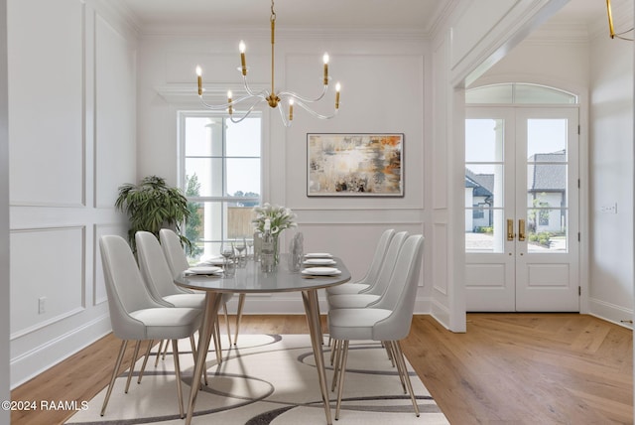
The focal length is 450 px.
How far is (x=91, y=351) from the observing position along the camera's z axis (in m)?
3.64

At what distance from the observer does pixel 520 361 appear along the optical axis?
3346mm

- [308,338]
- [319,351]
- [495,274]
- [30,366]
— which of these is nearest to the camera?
[319,351]

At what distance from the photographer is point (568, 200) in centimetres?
502

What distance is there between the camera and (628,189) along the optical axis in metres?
4.14

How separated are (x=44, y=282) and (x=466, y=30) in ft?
13.0

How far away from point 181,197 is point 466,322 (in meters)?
3.28

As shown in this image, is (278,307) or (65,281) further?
(278,307)

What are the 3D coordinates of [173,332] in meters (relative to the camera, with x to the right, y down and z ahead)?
(-0.79, 0.65, 2.45)

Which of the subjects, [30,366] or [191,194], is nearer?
[30,366]

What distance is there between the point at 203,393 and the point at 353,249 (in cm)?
271

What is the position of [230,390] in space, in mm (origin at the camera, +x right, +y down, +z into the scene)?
(-533, 1093, 2746)

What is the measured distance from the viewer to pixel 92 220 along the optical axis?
12.9ft

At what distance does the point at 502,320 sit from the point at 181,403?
3528mm

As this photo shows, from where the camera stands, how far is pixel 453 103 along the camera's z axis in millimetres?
4355

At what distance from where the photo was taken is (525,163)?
500 centimetres

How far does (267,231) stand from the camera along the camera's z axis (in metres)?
3.01

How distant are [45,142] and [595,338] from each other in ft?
15.8

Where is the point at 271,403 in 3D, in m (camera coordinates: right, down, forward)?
(-0.26, 1.09, 2.56)

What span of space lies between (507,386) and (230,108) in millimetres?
2829

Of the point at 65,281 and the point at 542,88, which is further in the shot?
the point at 542,88

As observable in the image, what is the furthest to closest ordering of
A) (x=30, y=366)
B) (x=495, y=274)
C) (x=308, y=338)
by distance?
1. (x=495, y=274)
2. (x=308, y=338)
3. (x=30, y=366)

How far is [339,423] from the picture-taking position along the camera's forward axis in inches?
91.7
